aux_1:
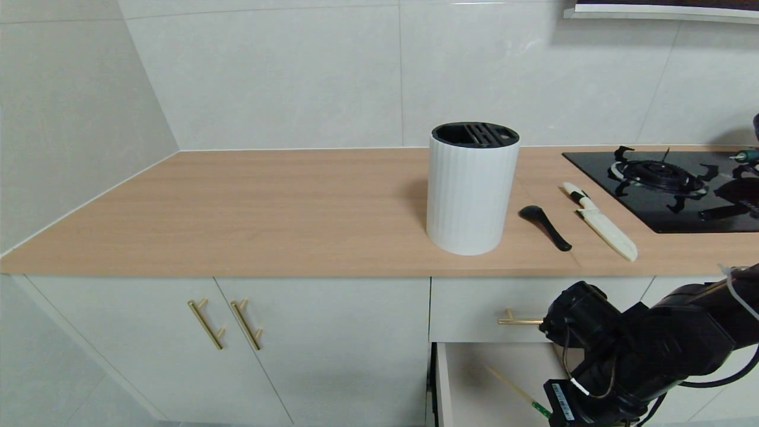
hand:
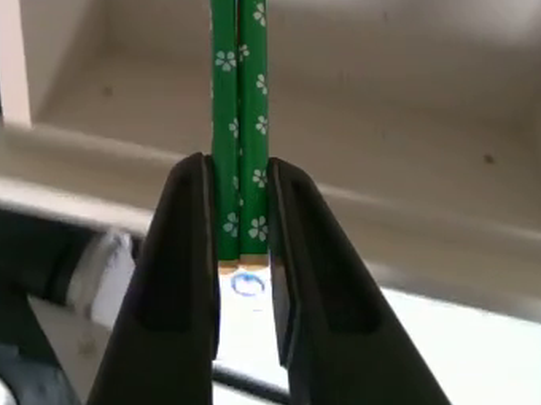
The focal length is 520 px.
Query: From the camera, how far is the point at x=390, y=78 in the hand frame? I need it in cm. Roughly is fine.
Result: Approximately 40cm.
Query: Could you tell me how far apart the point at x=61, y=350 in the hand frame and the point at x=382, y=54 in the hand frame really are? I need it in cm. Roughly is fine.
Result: Estimated: 30cm.
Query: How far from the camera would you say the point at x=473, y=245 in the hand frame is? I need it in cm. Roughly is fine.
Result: Maybe 31cm.
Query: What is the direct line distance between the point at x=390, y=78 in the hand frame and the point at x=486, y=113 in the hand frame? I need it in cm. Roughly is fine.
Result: Around 8cm, point to point.
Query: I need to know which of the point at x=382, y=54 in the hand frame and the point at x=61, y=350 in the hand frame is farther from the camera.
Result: The point at x=382, y=54 in the hand frame is deeper.
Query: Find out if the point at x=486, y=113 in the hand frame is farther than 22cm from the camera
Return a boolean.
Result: True
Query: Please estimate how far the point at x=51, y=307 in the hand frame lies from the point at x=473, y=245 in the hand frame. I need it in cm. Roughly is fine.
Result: 25cm
